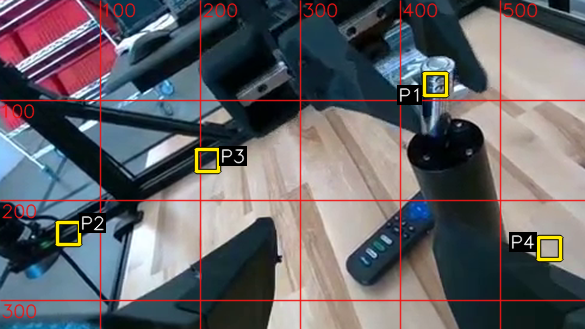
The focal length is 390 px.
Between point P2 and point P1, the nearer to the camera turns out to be point P1.
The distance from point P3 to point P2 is 31.4 cm.
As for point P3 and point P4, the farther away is point P3.
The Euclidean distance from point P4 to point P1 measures 26.2 cm.
